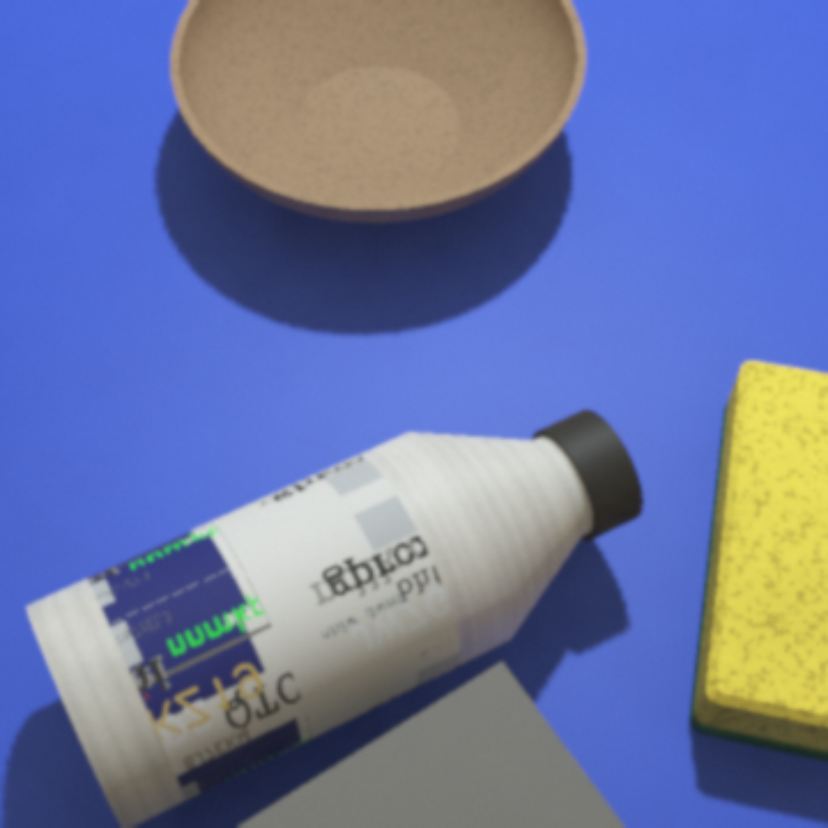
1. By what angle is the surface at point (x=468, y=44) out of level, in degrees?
35
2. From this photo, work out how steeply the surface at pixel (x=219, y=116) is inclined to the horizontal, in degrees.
44
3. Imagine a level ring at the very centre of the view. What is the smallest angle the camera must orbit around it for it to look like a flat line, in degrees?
58
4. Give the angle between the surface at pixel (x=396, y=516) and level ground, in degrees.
2
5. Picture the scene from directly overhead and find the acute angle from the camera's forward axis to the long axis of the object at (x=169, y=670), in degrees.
60
